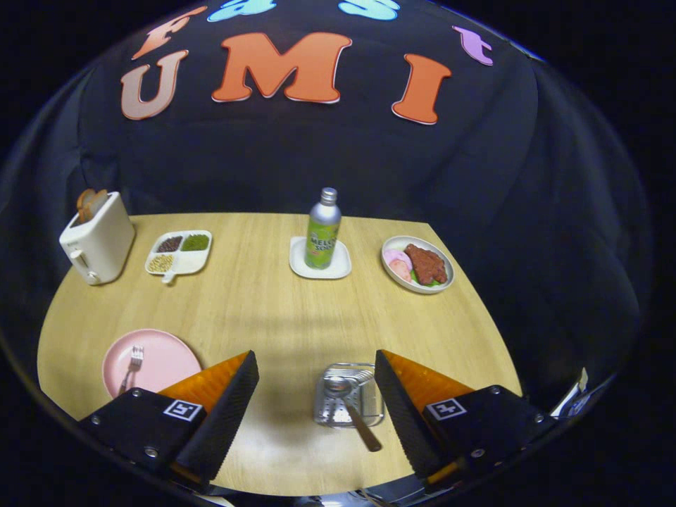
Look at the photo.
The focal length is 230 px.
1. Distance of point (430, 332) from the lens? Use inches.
Around 15.9 in.
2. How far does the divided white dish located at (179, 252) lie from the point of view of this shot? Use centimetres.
It's roughly 44.2 cm from the lens.
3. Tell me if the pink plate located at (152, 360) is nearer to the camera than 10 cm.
No
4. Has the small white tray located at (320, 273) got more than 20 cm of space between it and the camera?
Yes
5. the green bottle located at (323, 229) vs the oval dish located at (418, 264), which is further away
That would be the oval dish.
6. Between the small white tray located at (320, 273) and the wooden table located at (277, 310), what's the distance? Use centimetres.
They're about 13.3 cm apart.
